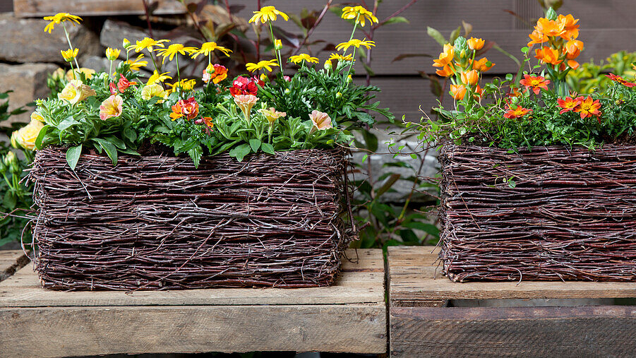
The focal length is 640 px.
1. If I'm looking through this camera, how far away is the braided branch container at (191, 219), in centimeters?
That's 85.8 cm.
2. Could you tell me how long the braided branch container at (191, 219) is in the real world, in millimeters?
I'd say 418 mm.
